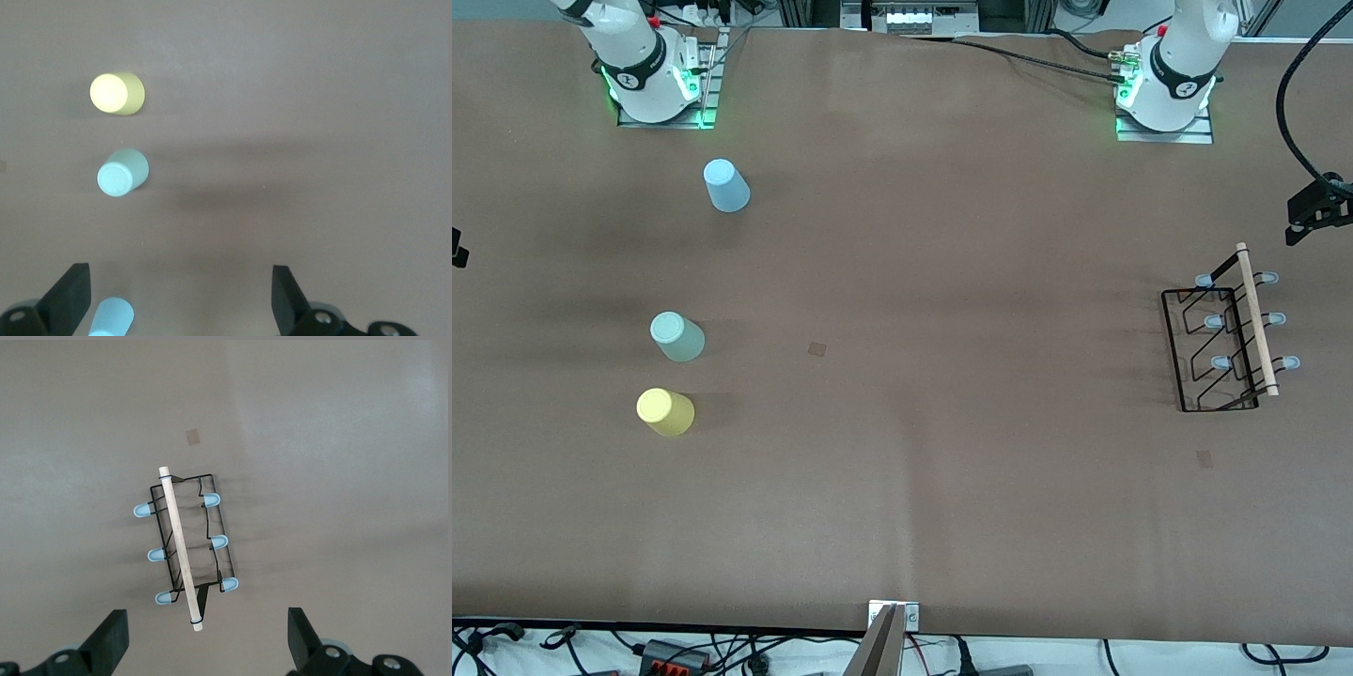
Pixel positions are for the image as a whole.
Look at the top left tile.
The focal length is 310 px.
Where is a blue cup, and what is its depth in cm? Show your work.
Pixel: (109, 324)
Edge pixels: (93, 319), (126, 332)
Apparent size = √((126 - 93)² + (332 - 319)²) = 35 px
True size ≈ 6.7 cm
Distance = focal length × true size / apparent size = 310 × 6.7 / 35 = 59.3 cm
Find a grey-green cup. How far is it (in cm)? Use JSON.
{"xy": [122, 172], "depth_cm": 48.0}
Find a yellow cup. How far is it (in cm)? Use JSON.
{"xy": [116, 93], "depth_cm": 45.8}
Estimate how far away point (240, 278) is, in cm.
60.5
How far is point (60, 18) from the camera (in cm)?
51.4
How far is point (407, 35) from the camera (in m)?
0.511
